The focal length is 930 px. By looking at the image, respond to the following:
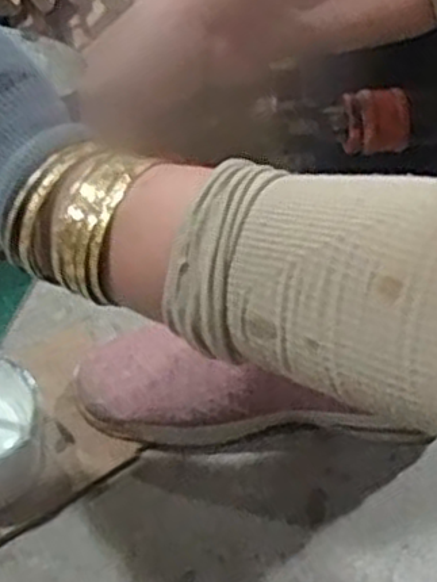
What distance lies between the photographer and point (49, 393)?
2.005 feet

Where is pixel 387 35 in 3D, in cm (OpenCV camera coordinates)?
(6.8, -10.2, 36.5)

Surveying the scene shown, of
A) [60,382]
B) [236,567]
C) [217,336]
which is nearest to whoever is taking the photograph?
[217,336]

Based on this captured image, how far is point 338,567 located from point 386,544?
3.3 cm

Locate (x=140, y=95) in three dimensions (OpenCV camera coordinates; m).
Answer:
(-0.031, -0.078, 0.364)

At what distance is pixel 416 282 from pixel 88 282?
11.7 centimetres

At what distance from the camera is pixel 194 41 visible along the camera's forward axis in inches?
14.12

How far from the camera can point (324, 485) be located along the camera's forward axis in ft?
1.92

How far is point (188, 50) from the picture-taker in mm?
360

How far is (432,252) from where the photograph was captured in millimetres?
250

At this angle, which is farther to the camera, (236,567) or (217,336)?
(236,567)

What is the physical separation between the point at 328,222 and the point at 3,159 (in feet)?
0.40

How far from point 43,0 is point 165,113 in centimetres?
29.8

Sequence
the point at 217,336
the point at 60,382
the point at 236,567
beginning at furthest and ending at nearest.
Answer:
the point at 60,382 → the point at 236,567 → the point at 217,336

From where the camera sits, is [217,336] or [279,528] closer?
[217,336]

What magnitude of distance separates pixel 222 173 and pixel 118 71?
88mm

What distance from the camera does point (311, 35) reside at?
1.201ft

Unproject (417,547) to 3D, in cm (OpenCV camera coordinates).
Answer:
(11.5, 14.7, 56.2)

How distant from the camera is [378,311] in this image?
25.2cm

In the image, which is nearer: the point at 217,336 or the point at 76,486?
the point at 217,336

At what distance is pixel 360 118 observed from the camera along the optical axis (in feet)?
1.32

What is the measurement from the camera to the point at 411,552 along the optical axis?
1.836 ft

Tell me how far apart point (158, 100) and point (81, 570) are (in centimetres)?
28.7
